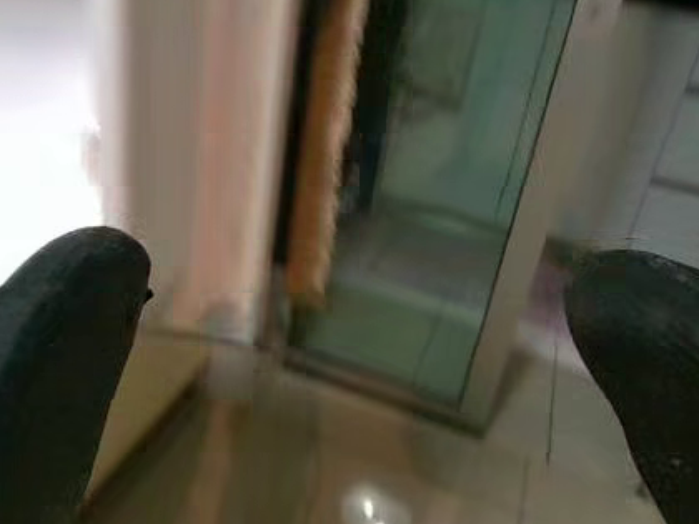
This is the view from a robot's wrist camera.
Question: Length of the straight line joining the spot at pixel column 295, row 118 and the spot at pixel column 30, row 303? Use inches. A rough figure will do. Format: JSON
Answer: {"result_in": 8}

Question: The spot at pixel column 658, row 353 is how far from the camera? Use inches. A rough figure will do. Format: JSON
Answer: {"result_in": 3}

Question: Estimate depth: the spot at pixel column 318, row 232. Use inches. A rough figure will do. Format: JSON
Answer: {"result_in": 12}

Question: Tell me the distance between the spot at pixel column 553, row 125 and the spot at pixel column 318, row 232. Use inches. A rough figure will do. Format: JSON
Answer: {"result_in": 28}

